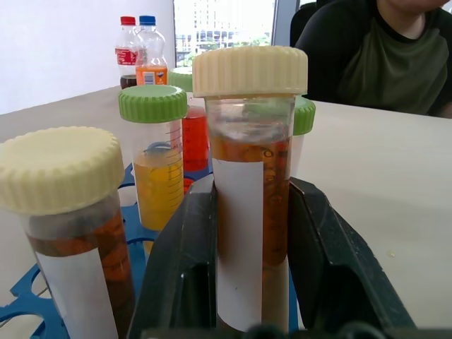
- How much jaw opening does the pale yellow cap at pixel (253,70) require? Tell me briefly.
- Looks like 1.1 centimetres.
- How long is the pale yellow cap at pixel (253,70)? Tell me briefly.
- Approximately 3.1 centimetres.
